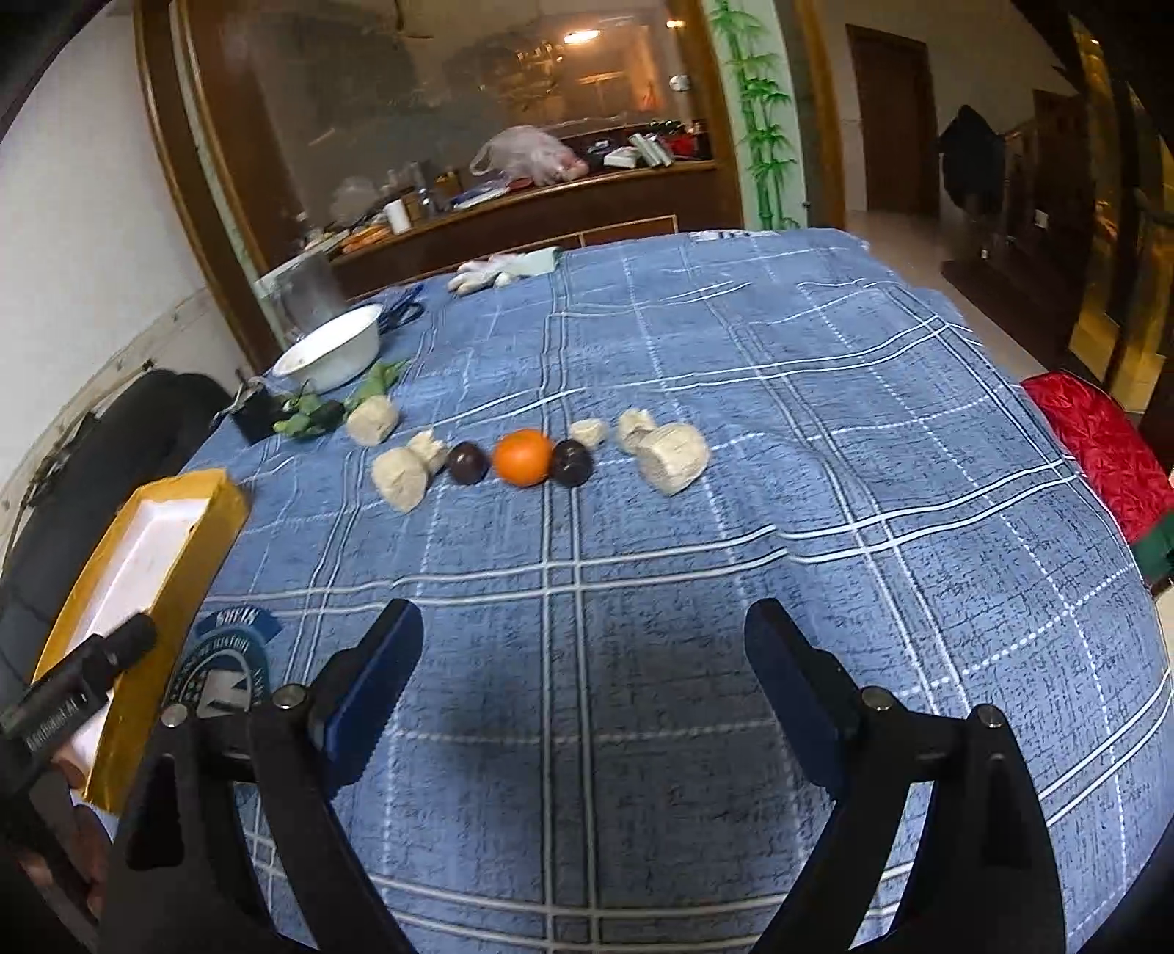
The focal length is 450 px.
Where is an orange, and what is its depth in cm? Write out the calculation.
Pixel: (523, 452)
Edges: (516, 485), (527, 428)
Span in pixels = sqrt((527 - 516)^2 + (485 - 428)^2) = 58 px
Real span: about 3.3 cm
Distance = focal length * real span / span in pixels = 450 * 3.3 / 58 = 25.6 cm
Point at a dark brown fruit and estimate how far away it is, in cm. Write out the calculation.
Pixel: (572, 465)
Edges: (568, 487), (576, 441)
Span in pixels = sqrt((576 - 568)^2 + (487 - 441)^2) = 47 px
Real span: about 2.6 cm
Distance = focal length * real span / span in pixels = 450 * 2.6 / 47 = 24.9 cm
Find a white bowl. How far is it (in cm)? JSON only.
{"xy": [336, 352], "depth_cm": 41.5}
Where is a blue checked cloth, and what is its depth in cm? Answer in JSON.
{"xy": [585, 773], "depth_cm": 14.2}
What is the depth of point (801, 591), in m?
0.17
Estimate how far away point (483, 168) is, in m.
0.87
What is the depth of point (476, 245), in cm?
85.7
